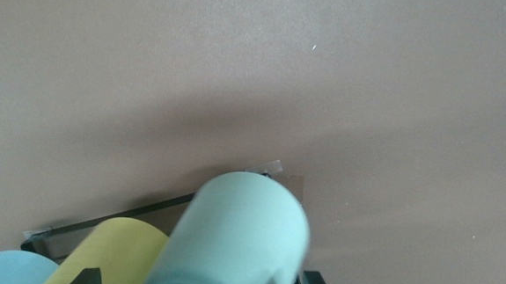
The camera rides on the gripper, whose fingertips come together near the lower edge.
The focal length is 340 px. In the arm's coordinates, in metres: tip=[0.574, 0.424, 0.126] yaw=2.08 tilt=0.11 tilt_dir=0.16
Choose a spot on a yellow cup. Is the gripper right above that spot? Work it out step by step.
Yellow cup: pixel (110, 267)
Spot straight below the gripper: (205, 278)
Offset right in the picture: about -0.049 m
Offset up in the picture: about 0.001 m
Picture right, in the arm's axes = (cos(yaw), sin(yaw)) = (cos(2.08), sin(2.08)) = (-0.487, 0.873)
Picture up, in the arm's axes = (-sin(yaw), cos(yaw)) = (-0.873, -0.487)
Move = offset right * picture right + offset up * picture up = -0.049 * (-0.487, 0.873) + 0.001 * (-0.873, -0.487) = (0.023, -0.043) m
Target = tip + move = (0.574, 0.424) + (0.023, -0.043) = (0.597, 0.381) m
Length of the move = sqrt(0.023^2 + (-0.043)^2) = 0.049 m
Lined up (within 0.02 m)? 0.049 >= 0.02, so no
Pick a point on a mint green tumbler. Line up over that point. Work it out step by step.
Mint green tumbler: pixel (226, 267)
Spot straight below the gripper: (205, 278)
Offset right in the picture: about 0.011 m
Offset up in the picture: about 0.018 m
Picture right, in the arm's axes = (cos(yaw), sin(yaw)) = (cos(2.08), sin(2.08)) = (-0.487, 0.873)
Picture up, in the arm's axes = (-sin(yaw), cos(yaw)) = (-0.873, -0.487)
Move = offset right * picture right + offset up * picture up = 0.011 * (-0.487, 0.873) + 0.018 * (-0.873, -0.487) = (-0.021, 0.001) m
Target = tip + move = (0.574, 0.424) + (-0.021, 0.001) = (0.553, 0.425) m
Length of the move = sqrt((-0.021)^2 + 0.001^2) = 0.021 m
Lined up already (within 0.02 m)? 0.021 >= 0.02, so no
